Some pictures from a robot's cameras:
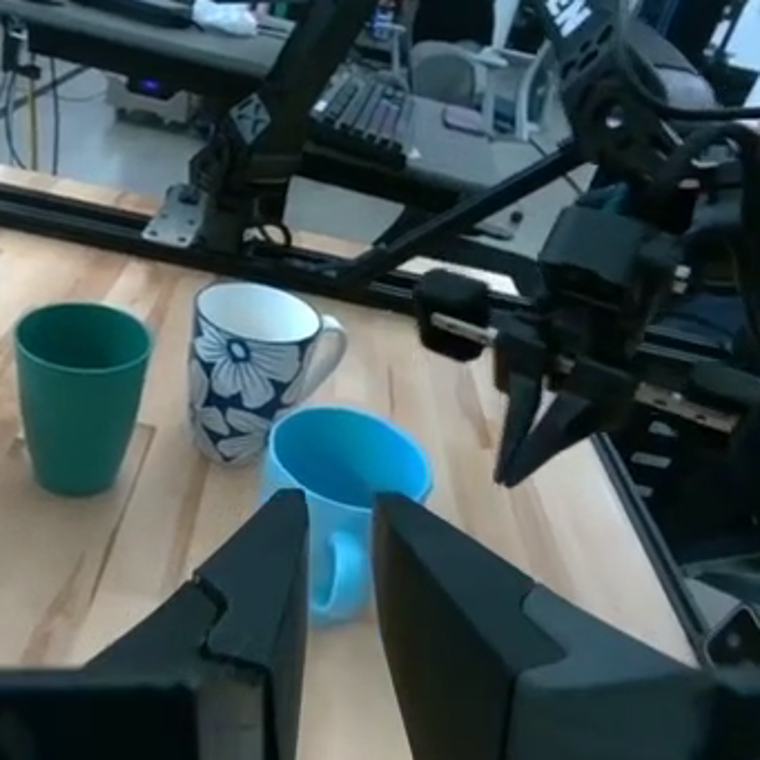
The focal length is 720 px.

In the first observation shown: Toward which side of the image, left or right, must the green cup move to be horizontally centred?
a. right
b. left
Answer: a.
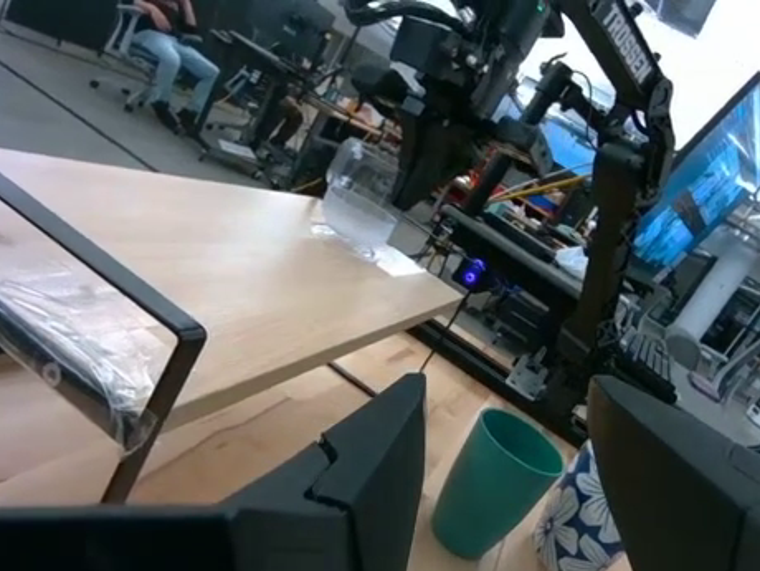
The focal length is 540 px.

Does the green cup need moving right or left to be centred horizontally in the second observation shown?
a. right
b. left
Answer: b.
